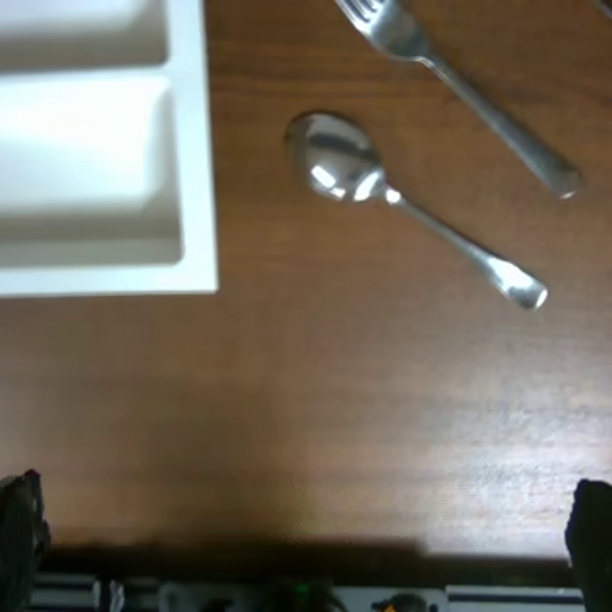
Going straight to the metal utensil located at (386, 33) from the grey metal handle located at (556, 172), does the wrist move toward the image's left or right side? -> left
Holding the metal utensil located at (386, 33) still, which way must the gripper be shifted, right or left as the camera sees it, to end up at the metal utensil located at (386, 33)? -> right
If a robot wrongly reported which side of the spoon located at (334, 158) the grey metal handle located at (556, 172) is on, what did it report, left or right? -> left
